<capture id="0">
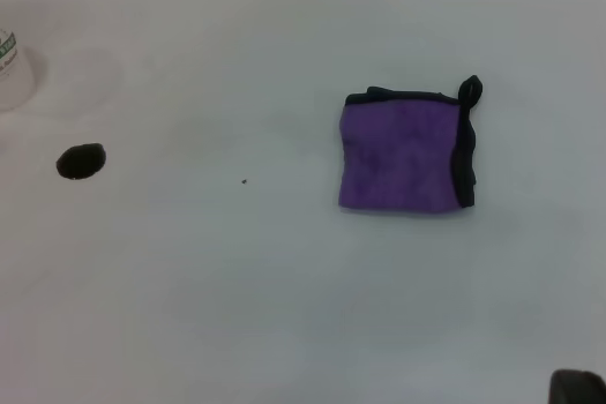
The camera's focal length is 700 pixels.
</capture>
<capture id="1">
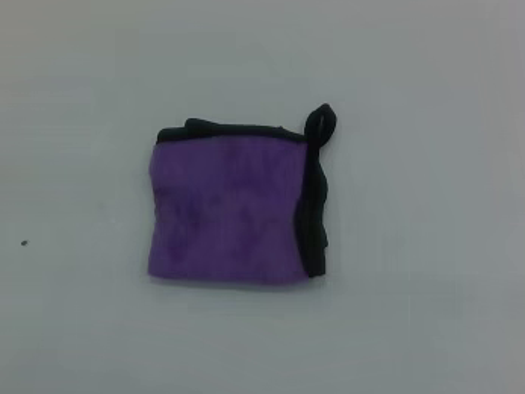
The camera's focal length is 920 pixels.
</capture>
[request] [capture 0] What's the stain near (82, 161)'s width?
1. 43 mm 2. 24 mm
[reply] 1
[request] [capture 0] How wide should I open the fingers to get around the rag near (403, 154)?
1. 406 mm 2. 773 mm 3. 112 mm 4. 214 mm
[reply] 3
